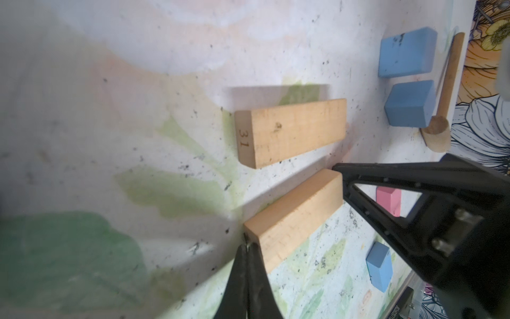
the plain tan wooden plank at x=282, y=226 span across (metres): 0.027
